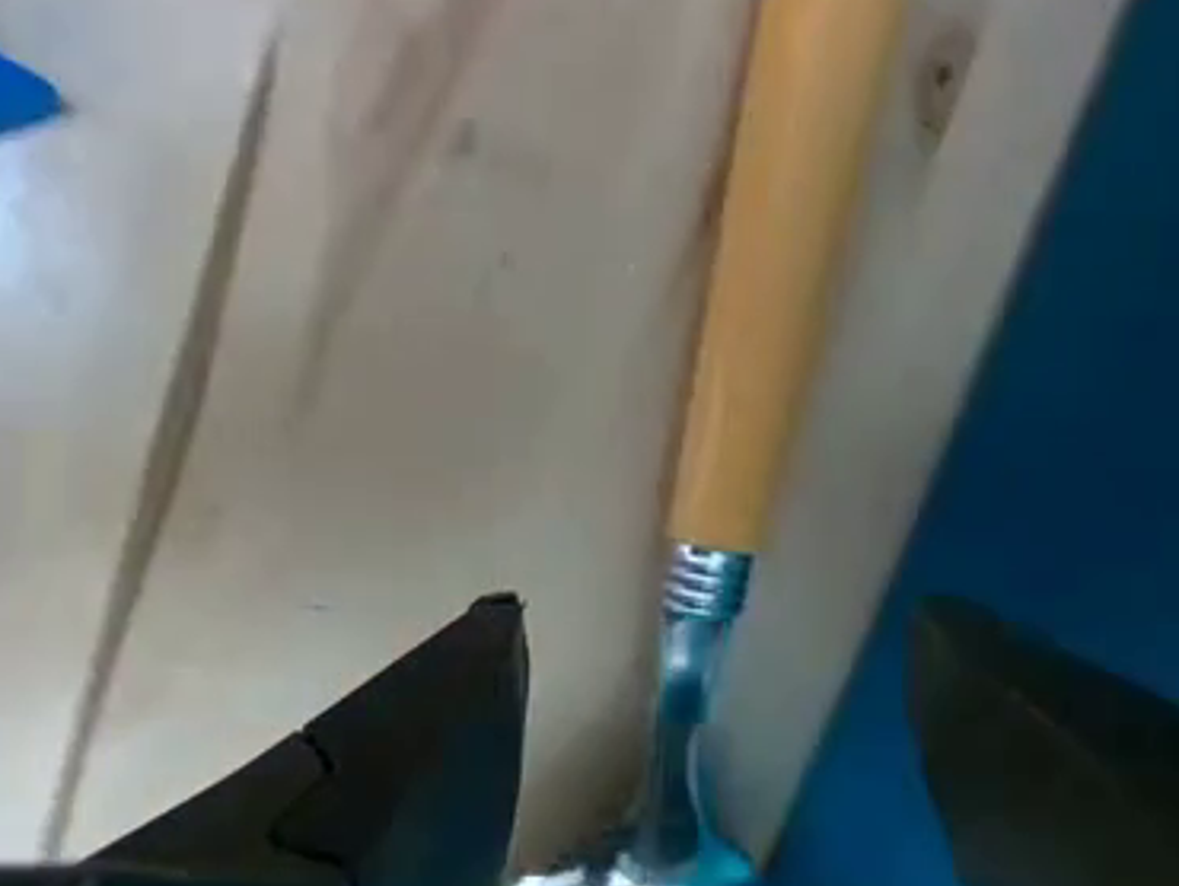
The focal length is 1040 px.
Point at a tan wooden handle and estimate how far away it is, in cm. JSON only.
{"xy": [814, 7], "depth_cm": 13.2}
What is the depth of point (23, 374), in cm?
11.3
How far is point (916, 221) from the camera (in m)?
0.15
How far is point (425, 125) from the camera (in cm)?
12.4
